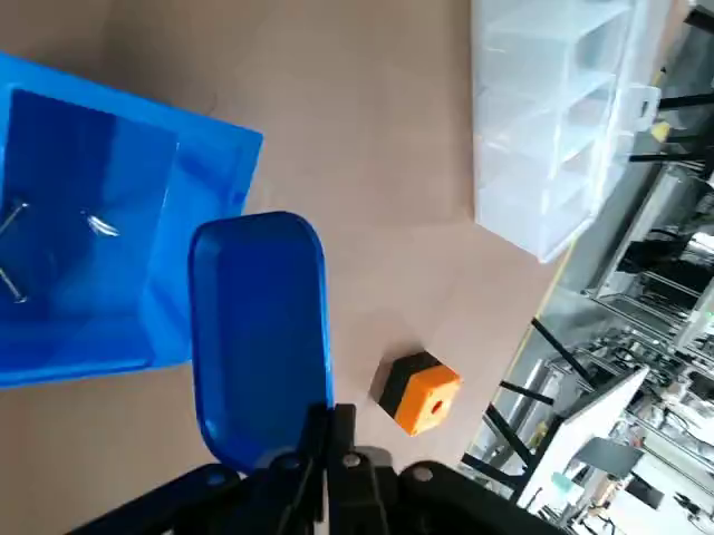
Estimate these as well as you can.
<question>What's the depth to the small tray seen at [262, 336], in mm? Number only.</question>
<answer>164</answer>
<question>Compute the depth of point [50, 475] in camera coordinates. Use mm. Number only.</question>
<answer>321</answer>
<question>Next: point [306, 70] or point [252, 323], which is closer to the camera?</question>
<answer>point [252, 323]</answer>
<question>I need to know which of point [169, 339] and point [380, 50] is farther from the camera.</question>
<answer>point [380, 50]</answer>
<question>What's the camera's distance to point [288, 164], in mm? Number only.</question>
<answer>330</answer>
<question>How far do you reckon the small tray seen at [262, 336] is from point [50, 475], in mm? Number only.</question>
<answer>281</answer>
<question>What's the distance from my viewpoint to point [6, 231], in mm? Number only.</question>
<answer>233</answer>
